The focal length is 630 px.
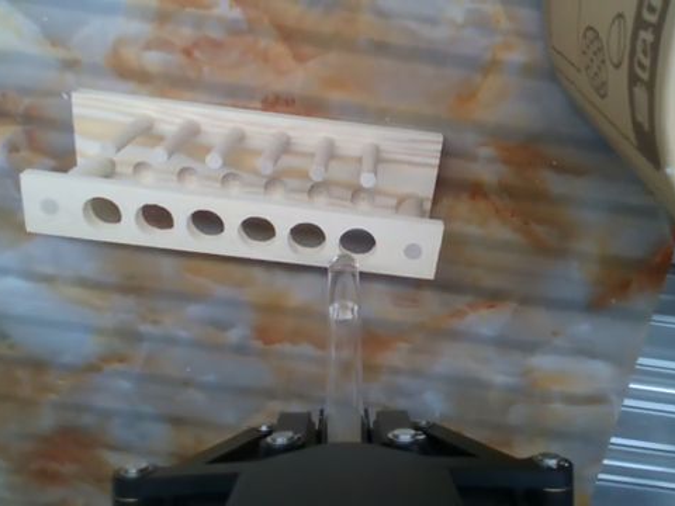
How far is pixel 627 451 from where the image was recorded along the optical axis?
52.3 centimetres

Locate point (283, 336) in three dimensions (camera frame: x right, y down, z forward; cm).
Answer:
(-4.2, 6.5, 49.3)

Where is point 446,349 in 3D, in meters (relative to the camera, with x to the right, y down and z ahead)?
(0.084, 0.074, 0.489)

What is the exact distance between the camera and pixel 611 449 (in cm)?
52.2

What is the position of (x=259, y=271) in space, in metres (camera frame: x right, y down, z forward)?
(-0.057, 0.014, 0.470)

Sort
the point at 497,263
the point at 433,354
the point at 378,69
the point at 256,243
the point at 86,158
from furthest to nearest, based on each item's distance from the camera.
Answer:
the point at 433,354, the point at 497,263, the point at 86,158, the point at 378,69, the point at 256,243

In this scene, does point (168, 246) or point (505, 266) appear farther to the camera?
point (505, 266)

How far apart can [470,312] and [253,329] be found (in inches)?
6.52

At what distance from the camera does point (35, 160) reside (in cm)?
44.3

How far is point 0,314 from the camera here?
0.500 meters

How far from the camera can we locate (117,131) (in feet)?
1.365

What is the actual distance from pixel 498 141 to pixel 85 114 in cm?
26.8

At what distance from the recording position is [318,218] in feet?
1.169

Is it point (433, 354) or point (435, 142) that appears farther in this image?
point (433, 354)

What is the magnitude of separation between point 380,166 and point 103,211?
0.173 metres

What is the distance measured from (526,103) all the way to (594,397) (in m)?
0.245

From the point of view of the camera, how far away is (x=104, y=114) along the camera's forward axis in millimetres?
412

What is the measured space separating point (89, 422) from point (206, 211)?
10.41 inches

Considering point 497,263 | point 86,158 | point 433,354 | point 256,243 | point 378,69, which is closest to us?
point 256,243

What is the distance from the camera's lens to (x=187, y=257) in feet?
1.536

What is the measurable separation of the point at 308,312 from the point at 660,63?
331 millimetres

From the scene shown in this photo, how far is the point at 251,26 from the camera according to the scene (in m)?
0.394

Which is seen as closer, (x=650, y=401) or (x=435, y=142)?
(x=435, y=142)
